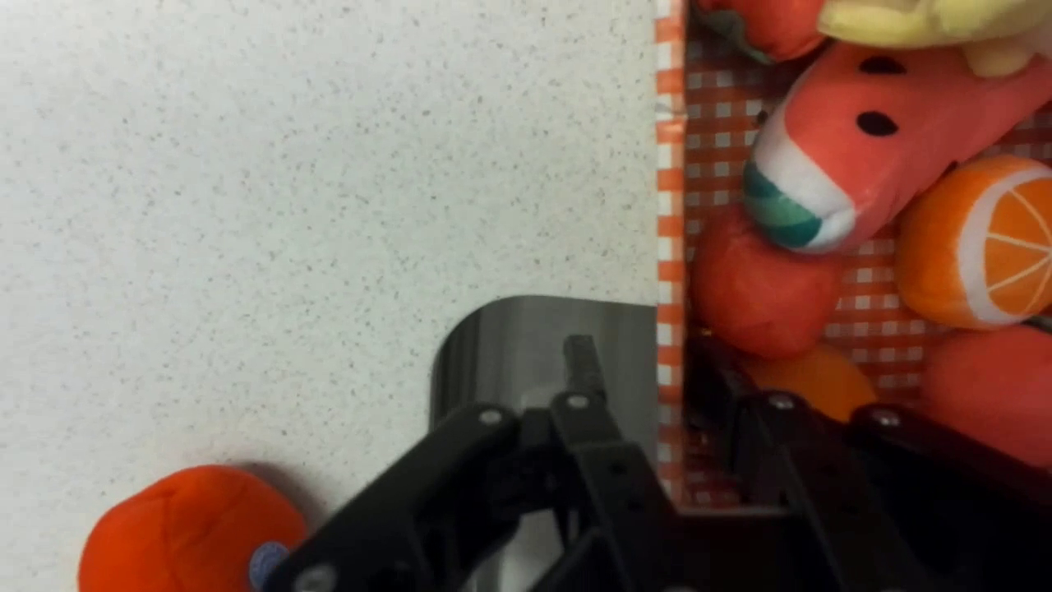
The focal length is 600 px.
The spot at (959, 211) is 64 mm above the tabletop.
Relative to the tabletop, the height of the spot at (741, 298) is 64 mm.
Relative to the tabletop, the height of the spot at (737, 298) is 63 mm.
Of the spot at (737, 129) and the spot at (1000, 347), the spot at (1000, 347) is higher.
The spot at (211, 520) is 48 mm above the tabletop.
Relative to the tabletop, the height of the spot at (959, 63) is 66 mm.
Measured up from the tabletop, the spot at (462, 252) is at 0 mm.
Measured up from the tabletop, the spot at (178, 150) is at 0 mm.
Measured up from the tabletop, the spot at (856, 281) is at 39 mm.
